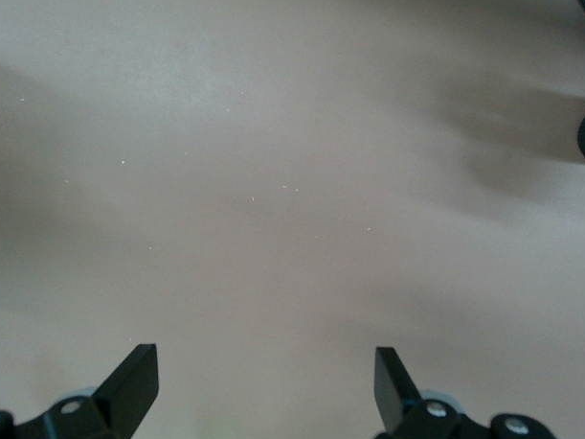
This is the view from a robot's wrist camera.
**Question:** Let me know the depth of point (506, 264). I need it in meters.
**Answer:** 0.594m

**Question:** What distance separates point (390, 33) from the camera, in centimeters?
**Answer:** 55.4cm

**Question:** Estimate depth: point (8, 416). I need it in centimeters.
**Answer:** 12.9cm

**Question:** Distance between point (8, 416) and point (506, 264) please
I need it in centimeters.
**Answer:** 64.5cm

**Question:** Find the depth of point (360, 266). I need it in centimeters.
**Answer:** 60.8cm

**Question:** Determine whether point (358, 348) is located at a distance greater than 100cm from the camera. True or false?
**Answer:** false

